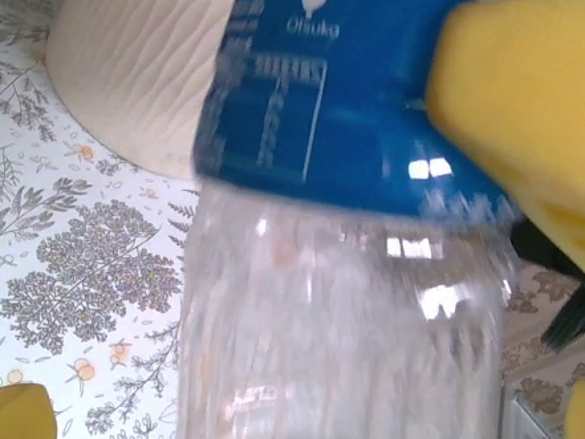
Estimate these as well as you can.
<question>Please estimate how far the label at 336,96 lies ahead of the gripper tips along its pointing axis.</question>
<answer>About 1 cm</answer>
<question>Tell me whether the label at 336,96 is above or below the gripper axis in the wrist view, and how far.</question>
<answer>Up by 5 cm</answer>
